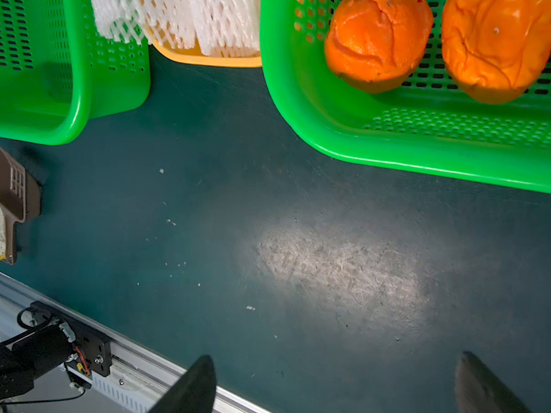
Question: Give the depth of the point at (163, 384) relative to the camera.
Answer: 50.2 centimeters

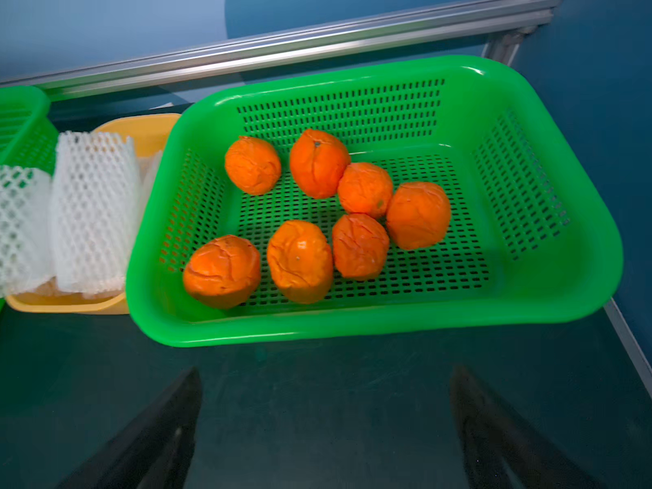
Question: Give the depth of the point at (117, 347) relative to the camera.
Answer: 30.3 centimeters

